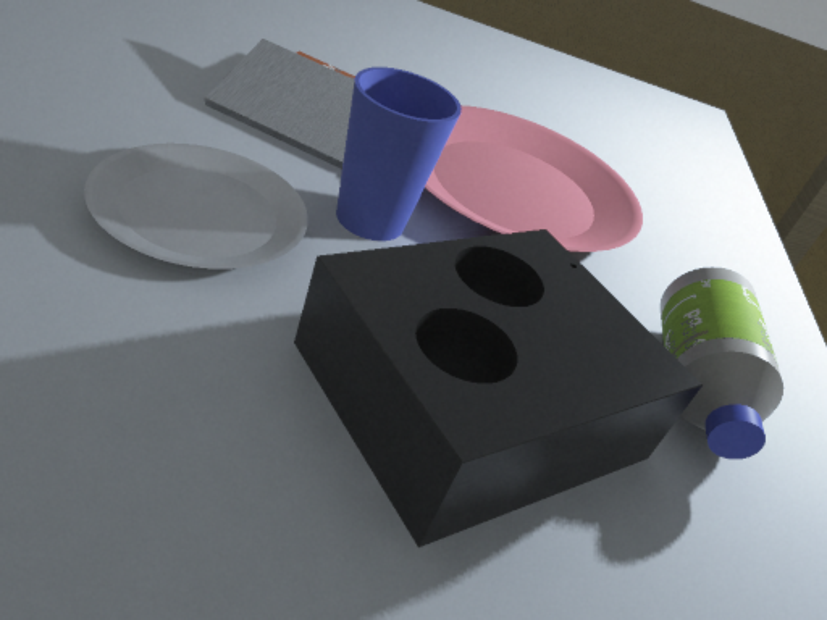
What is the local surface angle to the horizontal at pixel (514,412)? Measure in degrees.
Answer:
0°
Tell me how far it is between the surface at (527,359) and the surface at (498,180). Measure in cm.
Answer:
29.3 cm
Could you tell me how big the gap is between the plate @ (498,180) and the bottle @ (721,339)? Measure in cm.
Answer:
5.9 cm
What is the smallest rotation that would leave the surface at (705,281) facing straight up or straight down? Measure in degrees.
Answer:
35°
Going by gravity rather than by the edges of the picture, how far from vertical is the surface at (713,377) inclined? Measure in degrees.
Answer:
31°
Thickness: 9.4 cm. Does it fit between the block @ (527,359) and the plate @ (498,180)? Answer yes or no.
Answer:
no
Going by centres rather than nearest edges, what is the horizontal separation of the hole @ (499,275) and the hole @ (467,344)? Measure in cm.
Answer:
6.8 cm
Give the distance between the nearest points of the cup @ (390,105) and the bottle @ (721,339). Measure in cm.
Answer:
17.8 cm
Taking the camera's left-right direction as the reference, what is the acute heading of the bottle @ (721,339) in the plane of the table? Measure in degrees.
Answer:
79°
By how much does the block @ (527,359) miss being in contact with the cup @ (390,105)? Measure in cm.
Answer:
7.0 cm
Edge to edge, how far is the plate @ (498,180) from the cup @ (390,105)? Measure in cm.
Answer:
1.8 cm
